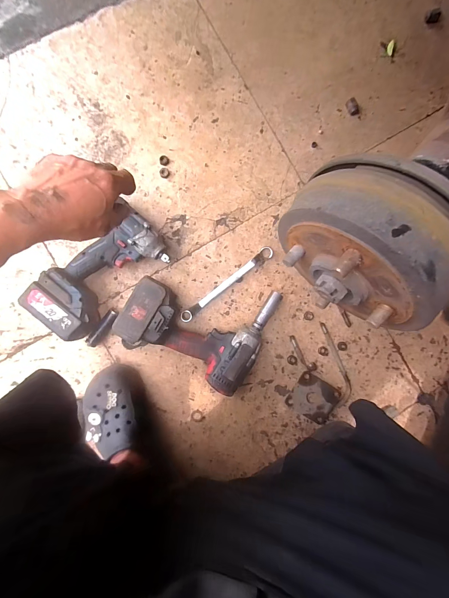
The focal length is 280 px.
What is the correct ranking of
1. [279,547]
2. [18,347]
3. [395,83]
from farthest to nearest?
[395,83], [18,347], [279,547]

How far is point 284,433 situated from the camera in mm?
554

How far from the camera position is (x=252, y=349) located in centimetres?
49.1

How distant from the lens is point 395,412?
1.807 ft

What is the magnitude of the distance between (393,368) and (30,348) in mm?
711

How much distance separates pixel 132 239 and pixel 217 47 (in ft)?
1.386

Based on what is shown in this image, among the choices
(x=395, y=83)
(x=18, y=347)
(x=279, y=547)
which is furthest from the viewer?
(x=395, y=83)

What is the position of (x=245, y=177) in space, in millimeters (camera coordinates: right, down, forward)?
(41, -241, 556)

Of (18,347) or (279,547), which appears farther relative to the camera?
(18,347)

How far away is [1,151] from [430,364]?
0.939 meters

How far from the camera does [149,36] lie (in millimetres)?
542

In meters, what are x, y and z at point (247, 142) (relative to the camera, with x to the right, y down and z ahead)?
(0.046, -0.312, 0.556)

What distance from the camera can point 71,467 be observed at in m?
0.225

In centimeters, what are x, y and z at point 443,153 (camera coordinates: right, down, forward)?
(20.9, -13.9, 26.7)

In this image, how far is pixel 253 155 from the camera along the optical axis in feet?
1.826

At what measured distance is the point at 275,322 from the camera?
556 millimetres

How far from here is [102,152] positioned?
1.750 ft

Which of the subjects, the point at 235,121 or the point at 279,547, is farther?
the point at 235,121

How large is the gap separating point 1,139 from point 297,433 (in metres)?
0.798

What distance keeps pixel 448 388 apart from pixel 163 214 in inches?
26.29

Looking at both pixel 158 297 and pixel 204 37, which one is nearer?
pixel 158 297

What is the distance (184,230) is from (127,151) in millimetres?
185

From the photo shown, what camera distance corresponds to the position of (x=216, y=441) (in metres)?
0.544
